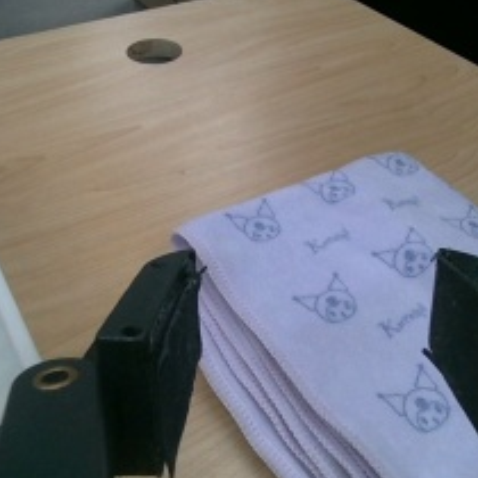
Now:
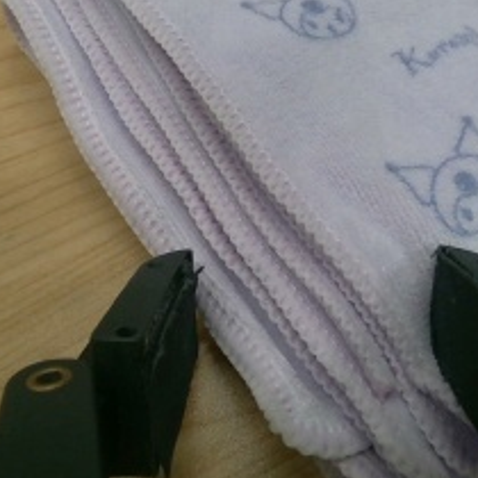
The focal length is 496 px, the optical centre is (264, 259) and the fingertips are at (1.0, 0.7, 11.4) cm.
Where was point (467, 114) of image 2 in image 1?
[421, 362]
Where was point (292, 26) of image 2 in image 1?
[322, 315]
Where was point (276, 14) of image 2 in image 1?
[313, 307]
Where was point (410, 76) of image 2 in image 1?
[388, 338]
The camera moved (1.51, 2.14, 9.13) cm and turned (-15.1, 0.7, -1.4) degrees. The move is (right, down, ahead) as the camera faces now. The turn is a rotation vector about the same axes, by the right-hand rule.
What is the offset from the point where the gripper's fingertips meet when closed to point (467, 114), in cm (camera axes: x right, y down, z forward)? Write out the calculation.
Same point in image 1: (421, 362)
Lens distortion: small
Without the rotation = (421, 362) rotated by (15.1, -0.7, 1.4) degrees = (410, 233)
Shift in y = 233 - 114 = 119 px
Pixels from centre = 233 - 259 = -26 px
Depth = (focal length * move down - pixels from centre * move ahead) / shift = (496 * 2.14 - (-26) * 9.13) / 119 = (1061.44 - (-237.38)) / 119 = 1298.82 / 119 = 10.9 cm
Right of the camera = (x - centre x) * depth / focal length = (467 - 264) * 10.9 / 496 = 4.5 cm
Down from the camera = (y - centre y) * depth / focal length = (114 - 259) * 10.9 / 496 = -3.2 cm
Offset = (right, down, depth) - fingertips = (4.5, -3.2, 10.9) - (1.0, 0.7, 11.4) = (3.5, -3.9, -0.5) cm
Would closing now pinch that exact spot? no
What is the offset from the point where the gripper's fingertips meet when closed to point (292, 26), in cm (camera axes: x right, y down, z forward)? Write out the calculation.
Same point in image 1: (322, 315)
Lens distortion: small
Without the rotation = (322, 315) rotated by (15.1, -0.7, 1.4) degrees = (316, 185)
Shift in y = 185 - 26 = 159 px
Pixels from centre = 185 - 259 = -74 px
Depth = (focal length * move down - pixels from centre * move ahead) / shift = (496 * 2.14 - (-74) * 9.13) / 159 = (1061.44 - (-675.62)) / 159 = 1737.06 / 159 = 10.9 cm
Right of the camera = (x - centre x) * depth / focal length = (292 - 264) * 10.9 / 496 = 0.6 cm
Down from the camera = (y - centre y) * depth / focal length = (26 - 259) * 10.9 / 496 = -5.1 cm
Offset = (right, down, depth) - fingertips = (0.6, -5.1, 10.9) - (1.0, 0.7, 11.4) = (-0.4, -5.8, -0.5) cm
Would closing now pinch that exact spot? no
